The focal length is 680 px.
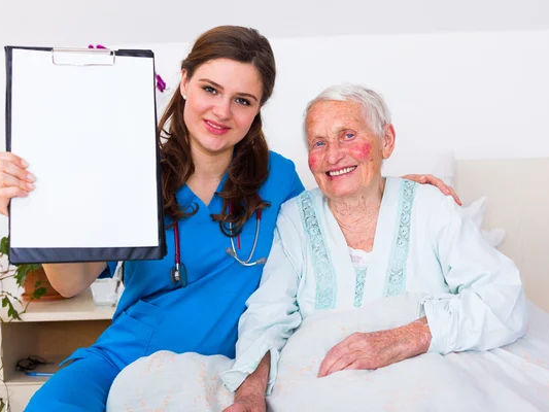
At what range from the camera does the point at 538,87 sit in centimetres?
245

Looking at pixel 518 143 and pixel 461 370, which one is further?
pixel 518 143

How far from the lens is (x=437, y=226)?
1.61 m

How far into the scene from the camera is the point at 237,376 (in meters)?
1.42

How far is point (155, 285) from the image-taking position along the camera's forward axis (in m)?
1.65

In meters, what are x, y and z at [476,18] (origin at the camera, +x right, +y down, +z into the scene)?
(0.73, -0.68, 2.44)

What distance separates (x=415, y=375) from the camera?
1.31 meters

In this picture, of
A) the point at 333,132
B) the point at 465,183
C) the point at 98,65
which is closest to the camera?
the point at 98,65

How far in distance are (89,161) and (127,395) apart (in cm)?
47

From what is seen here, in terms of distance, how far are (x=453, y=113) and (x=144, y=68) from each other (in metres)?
1.45

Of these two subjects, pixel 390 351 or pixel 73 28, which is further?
pixel 73 28

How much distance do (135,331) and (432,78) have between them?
146 cm

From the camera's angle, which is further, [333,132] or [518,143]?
[518,143]

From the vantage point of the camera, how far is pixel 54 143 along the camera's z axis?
132 centimetres

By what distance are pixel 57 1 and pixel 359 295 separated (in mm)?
1670

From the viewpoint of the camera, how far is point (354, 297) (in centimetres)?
160

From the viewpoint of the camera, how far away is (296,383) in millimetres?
1414

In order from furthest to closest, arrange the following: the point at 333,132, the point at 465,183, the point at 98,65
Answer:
the point at 465,183 > the point at 333,132 > the point at 98,65

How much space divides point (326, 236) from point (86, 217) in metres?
0.61

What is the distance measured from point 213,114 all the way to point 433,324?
708 millimetres

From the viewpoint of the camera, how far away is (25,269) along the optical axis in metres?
2.30

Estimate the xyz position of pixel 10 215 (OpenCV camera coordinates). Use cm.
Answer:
(-50, 2, 129)

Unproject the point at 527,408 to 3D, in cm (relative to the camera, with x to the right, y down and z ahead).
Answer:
(46, 37, 123)
